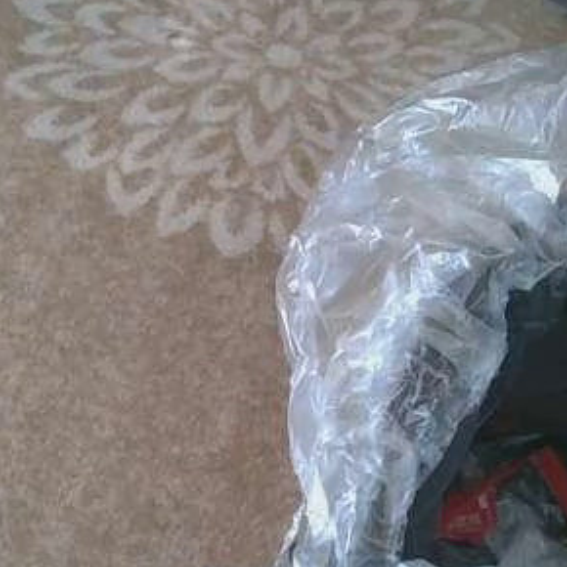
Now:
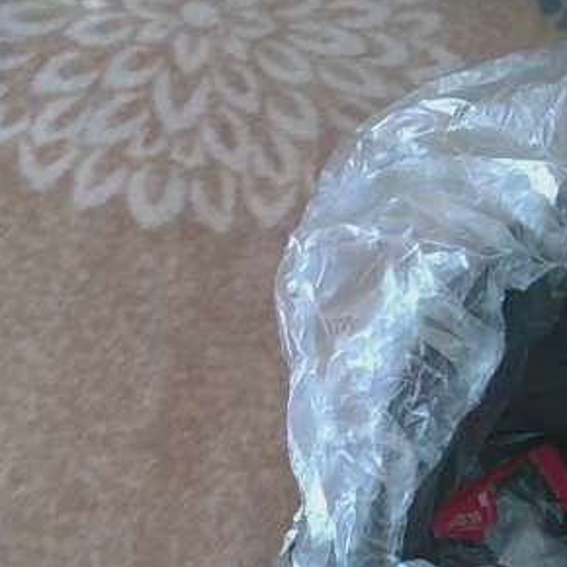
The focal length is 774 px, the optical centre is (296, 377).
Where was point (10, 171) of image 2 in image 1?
[97, 196]
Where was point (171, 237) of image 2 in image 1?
[249, 266]
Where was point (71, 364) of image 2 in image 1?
[148, 385]
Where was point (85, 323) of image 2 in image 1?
[163, 345]
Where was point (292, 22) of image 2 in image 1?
[372, 66]
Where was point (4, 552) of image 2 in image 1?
[76, 566]
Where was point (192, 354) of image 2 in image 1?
[267, 381]
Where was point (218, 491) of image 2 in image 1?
[289, 519]
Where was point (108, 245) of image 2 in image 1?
[188, 271]
